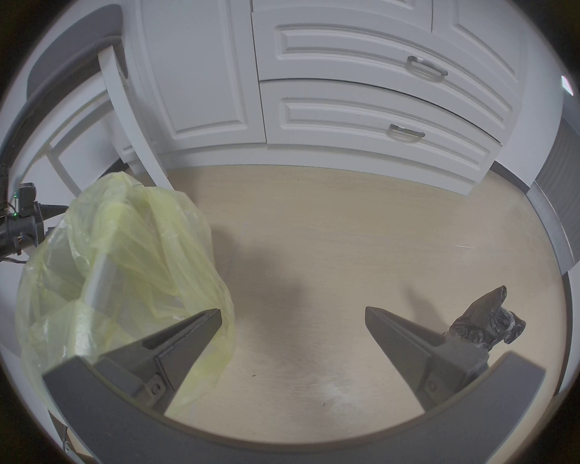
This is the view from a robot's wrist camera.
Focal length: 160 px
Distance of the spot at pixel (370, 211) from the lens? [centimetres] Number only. 37.5
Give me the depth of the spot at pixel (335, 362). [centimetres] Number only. 19.7
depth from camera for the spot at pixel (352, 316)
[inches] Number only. 9.4
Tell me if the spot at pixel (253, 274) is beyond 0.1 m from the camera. yep
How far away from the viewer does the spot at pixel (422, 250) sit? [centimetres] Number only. 30.2
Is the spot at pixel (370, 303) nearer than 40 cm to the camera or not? yep
